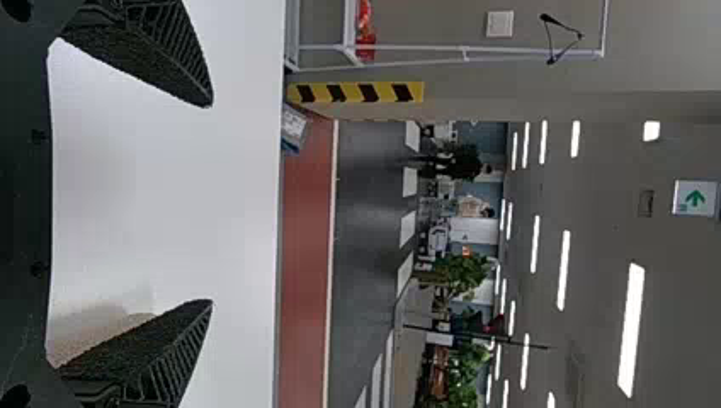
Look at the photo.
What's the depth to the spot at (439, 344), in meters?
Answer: About 11.637 meters
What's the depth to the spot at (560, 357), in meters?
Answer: About 5.605 meters
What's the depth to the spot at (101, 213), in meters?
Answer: About 0.248 meters
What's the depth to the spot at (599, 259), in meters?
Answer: About 4.442 meters
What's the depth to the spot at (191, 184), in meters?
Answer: About 0.327 meters
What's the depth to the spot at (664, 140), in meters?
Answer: About 3.166 meters
